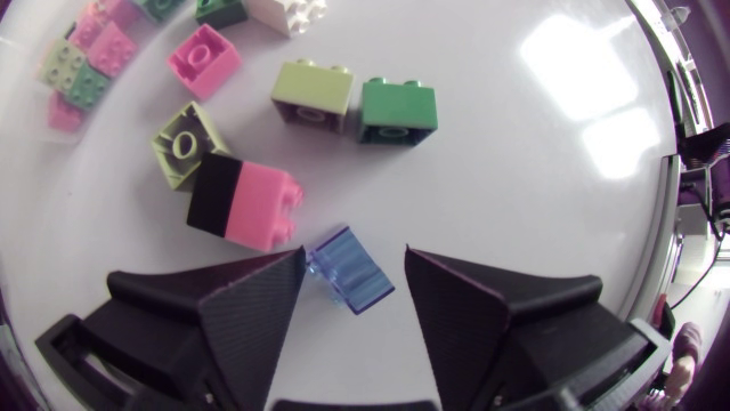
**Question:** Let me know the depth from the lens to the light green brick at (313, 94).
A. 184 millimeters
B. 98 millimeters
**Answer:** B. 98 millimeters

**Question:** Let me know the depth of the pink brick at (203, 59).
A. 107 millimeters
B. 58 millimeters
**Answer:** A. 107 millimeters

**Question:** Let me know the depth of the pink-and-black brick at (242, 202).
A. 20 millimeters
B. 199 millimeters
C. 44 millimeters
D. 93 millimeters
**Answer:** D. 93 millimeters

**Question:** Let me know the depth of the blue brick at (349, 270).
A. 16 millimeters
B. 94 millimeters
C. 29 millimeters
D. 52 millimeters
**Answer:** B. 94 millimeters

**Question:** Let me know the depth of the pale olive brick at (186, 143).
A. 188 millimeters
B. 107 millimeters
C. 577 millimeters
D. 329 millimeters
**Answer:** B. 107 millimeters

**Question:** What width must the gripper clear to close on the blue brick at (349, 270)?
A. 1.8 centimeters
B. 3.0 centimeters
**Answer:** A. 1.8 centimeters

